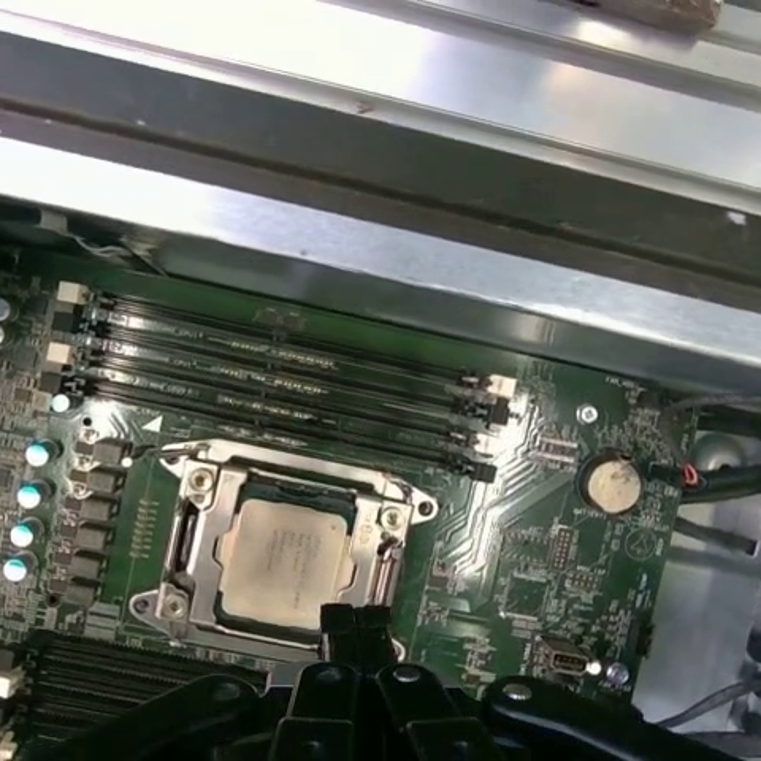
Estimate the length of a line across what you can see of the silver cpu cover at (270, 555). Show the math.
Actual size ≈ 8.1 cm
Edge pixels: (172, 535), (396, 581)
Size in pixels = sqrt((396 - 172)^2 + (581 - 535)^2) = 229 px
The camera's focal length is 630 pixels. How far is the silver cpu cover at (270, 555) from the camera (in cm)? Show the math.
Distance from the camera = focal length * actual size / size in pixels = 630 * 8.1 / 229 = 22.3 cm
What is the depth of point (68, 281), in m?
0.222
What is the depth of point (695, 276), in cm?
8.0
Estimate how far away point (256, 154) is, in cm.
7.5
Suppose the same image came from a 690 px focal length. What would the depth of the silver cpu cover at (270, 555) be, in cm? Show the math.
Distance from the camera = focal length * actual size / size in pixels = 690 * 8.1 / 229 = 24.4 cm
